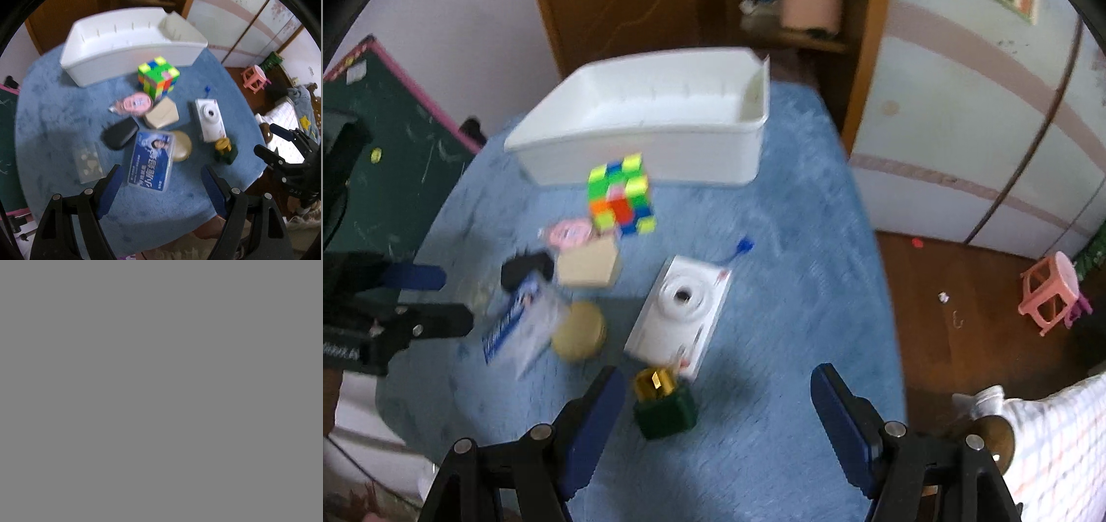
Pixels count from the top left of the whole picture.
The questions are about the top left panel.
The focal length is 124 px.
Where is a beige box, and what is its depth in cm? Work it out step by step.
Location: (162, 114)
Edges: (154, 107), (170, 124)
Size in the image = √((170 - 154)² + (124 - 107)²) = 23 px
Physical size ≈ 4.0 cm
Distance from the camera = focal length · physical size / size in the image = 124 · 4.0 / 23 = 21.6 cm
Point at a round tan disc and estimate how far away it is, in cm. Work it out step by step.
Location: (181, 144)
Edges: (179, 130), (184, 160)
Size in the image = √((184 - 179)² + (160 - 130)²) = 30 px
Physical size ≈ 5.1 cm
Distance from the camera = focal length · physical size / size in the image = 124 · 5.1 / 30 = 21.1 cm
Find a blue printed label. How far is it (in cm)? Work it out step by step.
Location: (151, 160)
Edges: (146, 189), (157, 132)
Size in the image = √((157 - 146)² + (189 - 132)²) = 58 px
Physical size ≈ 8.3 cm
Distance from the camera = focal length · physical size / size in the image = 124 · 8.3 / 58 = 17.7 cm
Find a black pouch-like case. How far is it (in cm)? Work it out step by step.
Location: (120, 136)
Edges: (114, 124), (128, 144)
Size in the image = √((128 - 114)² + (144 - 124)²) = 24 px
Physical size ≈ 3.9 cm
Distance from the camera = focal length · physical size / size in the image = 124 · 3.9 / 24 = 20.1 cm
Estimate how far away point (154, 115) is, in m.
0.20
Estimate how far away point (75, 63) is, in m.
0.15
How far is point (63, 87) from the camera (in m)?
0.21
